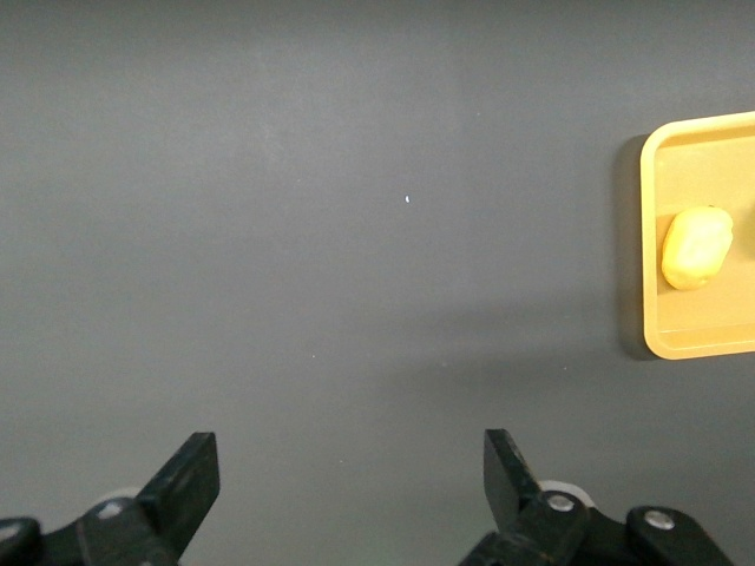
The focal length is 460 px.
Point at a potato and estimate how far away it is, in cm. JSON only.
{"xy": [698, 238], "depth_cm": 46.8}
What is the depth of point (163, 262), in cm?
54.9
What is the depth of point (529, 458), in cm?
58.4
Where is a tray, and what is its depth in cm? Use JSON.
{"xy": [696, 162], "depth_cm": 50.9}
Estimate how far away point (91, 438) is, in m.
0.595
